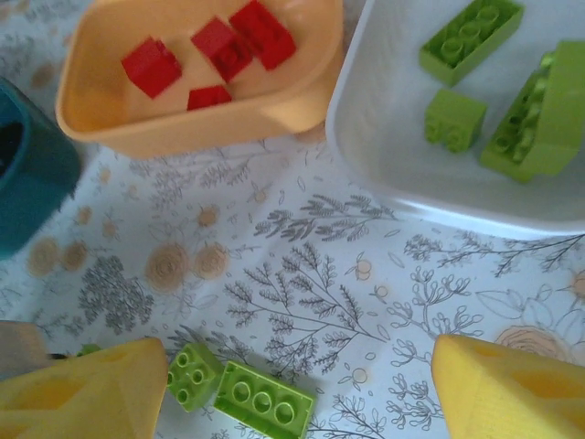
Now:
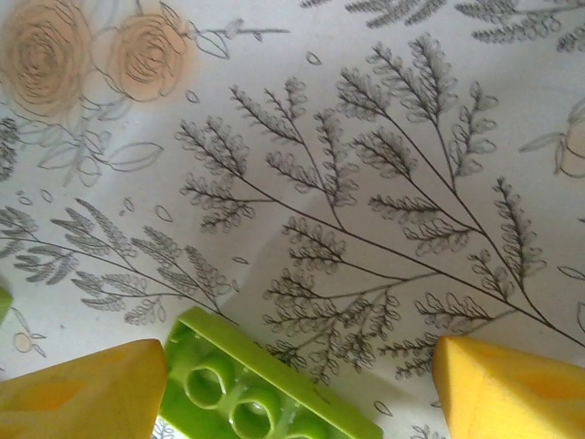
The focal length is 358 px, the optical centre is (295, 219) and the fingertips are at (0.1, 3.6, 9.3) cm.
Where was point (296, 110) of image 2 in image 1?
[268, 273]
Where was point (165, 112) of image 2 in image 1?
[218, 281]
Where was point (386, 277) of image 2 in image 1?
[310, 330]
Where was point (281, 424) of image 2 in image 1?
[275, 403]
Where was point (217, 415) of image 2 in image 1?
[247, 405]
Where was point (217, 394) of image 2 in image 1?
[246, 395]
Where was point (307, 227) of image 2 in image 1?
[278, 317]
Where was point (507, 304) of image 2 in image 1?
[354, 331]
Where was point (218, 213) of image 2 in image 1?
[242, 319]
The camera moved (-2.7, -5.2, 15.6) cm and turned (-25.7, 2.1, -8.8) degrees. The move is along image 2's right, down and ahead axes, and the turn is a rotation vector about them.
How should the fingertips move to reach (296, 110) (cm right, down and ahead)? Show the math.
In image 1: (268, 273)
Lens distortion: small
Without the rotation = (268, 273) rotated by (25.7, -2.1, 8.8) degrees = (258, 103)
Parallax in x = 258 - 296 = -38 px
Pixels from centre = 258 - 295 = -37 px
Depth = (focal length × move right - pixels from centre × move ahead) / parallax = (358 × (-2.7) - (-37) × 15.6) / (-38) = (-966.6 - (-577.2)) / (-38) = -389.4 / (-38) = 10.2 cm
Right of the camera = (x - centre x) × depth / focal length = (296 - 295) × 10.2 / 358 = 0.0 cm
Down from the camera = (y - centre y) × depth / focal length = (110 - 219) × 10.2 / 358 = -3.1 cm
Offset = (right, down, depth) - fingertips = (0.0, -3.1, 10.2) - (0.1, 3.6, 9.3) = (-0.1, -6.7, 0.9) cm
If I closed now, would that point be between the fingertips? no
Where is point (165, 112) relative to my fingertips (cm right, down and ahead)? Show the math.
In image 1: (218, 281)
Lens distortion: small
Without the rotation = (218, 281) rotated by (25.7, -2.1, 8.8) degrees = (205, 103)
Parallax in x = 205 - 165 = 40 px
Pixels from centre = 205 - 295 = -90 px
Depth = (focal length × move right - pixels from centre × move ahead) / parallax = (358 × (-2.7) - (-90) × 15.6) / 40 = (-966.6 - (-1404)) / 40 = 437.4 / 40 = 10.9 cm
Right of the camera = (x - centre x) × depth / focal length = (165 - 295) × 10.9 / 358 = -4.0 cm
Down from the camera = (y - centre y) × depth / focal length = (112 - 219) × 10.9 / 358 = -3.3 cm
Offset = (right, down, depth) - fingertips = (-4.0, -3.3, 10.9) - (0.1, 3.6, 9.3) = (-4.1, -6.9, 1.6) cm
If I closed now, would that point be between the fingertips? no
